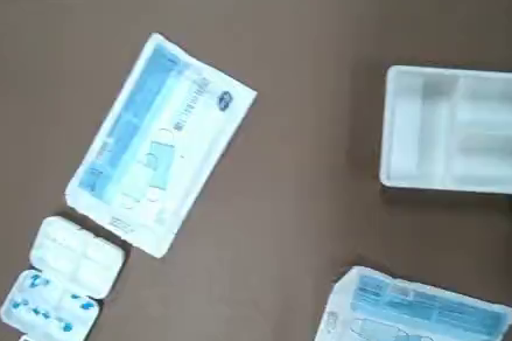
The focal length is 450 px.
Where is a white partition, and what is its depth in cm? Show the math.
Location: (482, 132)
Endpoints: (476, 192), (484, 71)
Apparent size = sqrt((484 - 476)**2 + (192 - 71)**2) = 121 px
Physical size ~ 14.9 cm
Depth = focal length * physical size / apparent size = 450 * 14.9 / 121 = 55.4 cm
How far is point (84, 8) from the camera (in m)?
0.563
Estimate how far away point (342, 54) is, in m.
0.570
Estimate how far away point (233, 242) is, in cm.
59.0
